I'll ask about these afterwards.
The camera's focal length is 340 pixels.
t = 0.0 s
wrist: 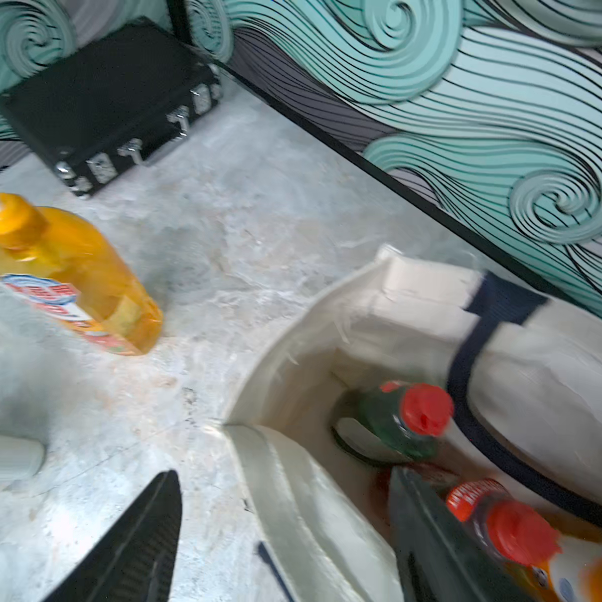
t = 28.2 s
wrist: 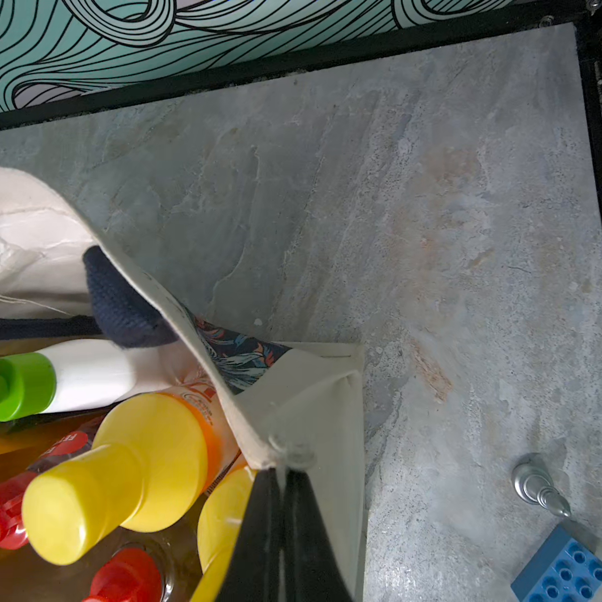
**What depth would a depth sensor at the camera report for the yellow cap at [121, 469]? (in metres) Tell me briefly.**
Roughly 0.129 m from the viewpoint.

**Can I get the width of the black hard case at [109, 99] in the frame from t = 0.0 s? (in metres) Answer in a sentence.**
I'd estimate 0.298 m.

